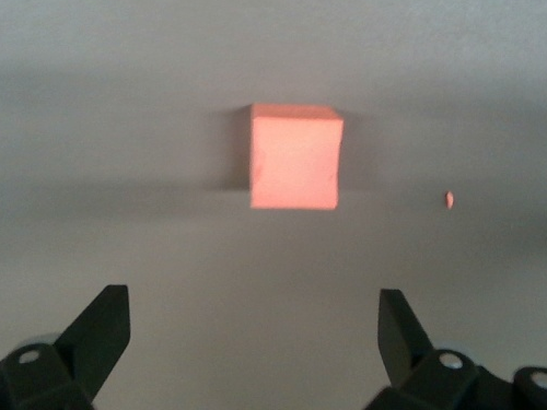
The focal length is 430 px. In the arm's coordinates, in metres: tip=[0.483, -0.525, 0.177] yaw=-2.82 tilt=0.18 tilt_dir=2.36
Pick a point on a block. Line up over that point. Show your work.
Block: pixel (295, 156)
Where the gripper would land: (250, 203)
Error right in the image ≈ 0.030 m
Error up in the image ≈ 0.031 m
Image right, in the arm's axes = (cos(yaw), sin(yaw)) = (cos(-2.82), sin(-2.82)) = (-0.949, -0.316)
Image up, in the arm's axes = (-sin(yaw), cos(yaw)) = (0.316, -0.949)
Move = error right × image right + error up × image up = 0.030 × (-0.949, -0.316) + 0.031 × (0.316, -0.949) = (-0.019, -0.039) m
New position = tip + move = (0.483, -0.525) + (-0.019, -0.039) = (0.464, -0.564) m
Distance to move = √((-0.019)² + (-0.039)²) = 0.043 m
Already lined up (within 0.02 m)? 0.043 ≥ 0.02, so no
